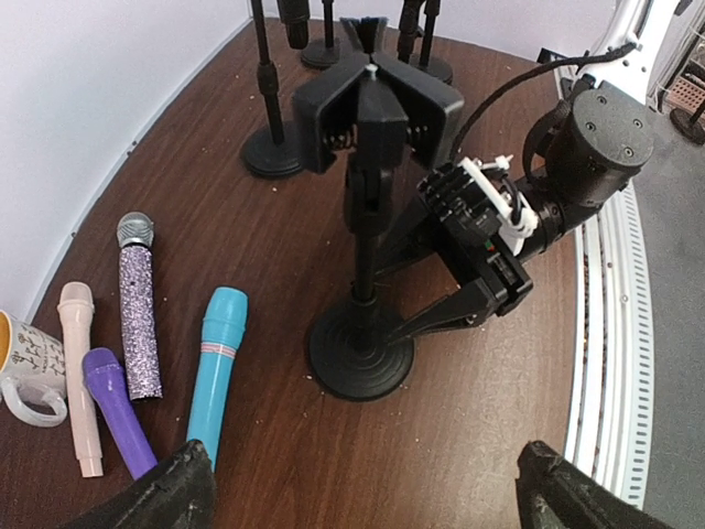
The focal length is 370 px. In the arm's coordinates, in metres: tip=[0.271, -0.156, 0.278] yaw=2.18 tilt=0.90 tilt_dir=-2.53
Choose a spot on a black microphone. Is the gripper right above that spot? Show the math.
Black microphone: at (294, 13)
Spot straight below the gripper: (366, 456)
Gap right in the image ~ -0.071 m
Gap up in the image ~ 0.375 m
Image right, in the arm's axes = (cos(yaw), sin(yaw)) = (cos(2.18), sin(2.18)) = (-0.572, 0.820)
Image up, in the arm's axes = (-sin(yaw), cos(yaw)) = (-0.820, -0.572)
Move = gap right * image right + gap up * image up = -0.071 * (-0.572, 0.820) + 0.375 * (-0.820, -0.572) = (-0.267, -0.273) m
Target = tip + move = (0.271, -0.156) + (-0.267, -0.273) = (0.004, -0.429) m
Distance to move = sqrt((-0.267)**2 + (-0.273)**2) = 0.382 m
Lined up (within 0.02 m)? 0.382 >= 0.02, so no
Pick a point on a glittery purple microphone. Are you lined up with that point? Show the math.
Glittery purple microphone: at (136, 228)
Spot straight below the gripper: (366, 456)
Gap right in the image ~ -0.283 m
Gap up in the image ~ 0.236 m
Image right, in the arm's axes = (cos(yaw), sin(yaw)) = (cos(2.18), sin(2.18)) = (-0.572, 0.820)
Image up, in the arm's axes = (-sin(yaw), cos(yaw)) = (-0.820, -0.572)
Move = gap right * image right + gap up * image up = -0.283 * (-0.572, 0.820) + 0.236 * (-0.820, -0.572) = (-0.032, -0.367) m
Target = tip + move = (0.271, -0.156) + (-0.032, -0.367) = (0.239, -0.523) m
Distance to move = sqrt((-0.032)**2 + (-0.367)**2) = 0.368 m
Lined up (within 0.02 m)? 0.368 >= 0.02, so no
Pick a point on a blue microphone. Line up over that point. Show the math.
Blue microphone: at (226, 313)
Spot straight below the gripper: (366, 456)
Gap right in the image ~ -0.141 m
Gap up in the image ~ 0.133 m
Image right, in the arm's axes = (cos(yaw), sin(yaw)) = (cos(2.18), sin(2.18)) = (-0.572, 0.820)
Image up, in the arm's axes = (-sin(yaw), cos(yaw)) = (-0.820, -0.572)
Move = gap right * image right + gap up * image up = -0.141 * (-0.572, 0.820) + 0.133 * (-0.820, -0.572) = (-0.028, -0.192) m
Target = tip + move = (0.271, -0.156) + (-0.028, -0.192) = (0.243, -0.348) m
Distance to move = sqrt((-0.028)**2 + (-0.192)**2) = 0.194 m
Lined up to begin with (within 0.02 m)? 0.194 >= 0.02, so no
